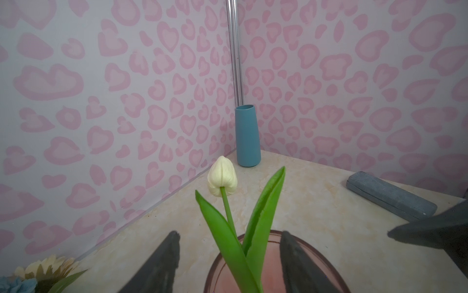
Input: Follow the gripper's pointing line: does it get within 3 centimeters of the short white tulip?
A) No
B) Yes
Output: B)
Input: How much does the wrist need to advance for the fingertips to be even with the short white tulip?
A) 9.6 centimeters
B) 16.0 centimeters
C) 5.8 centimeters
Output: A)
Input: from the fingertips, is the flower stem under 4.4 centimeters away
A) Yes
B) No
Output: B)
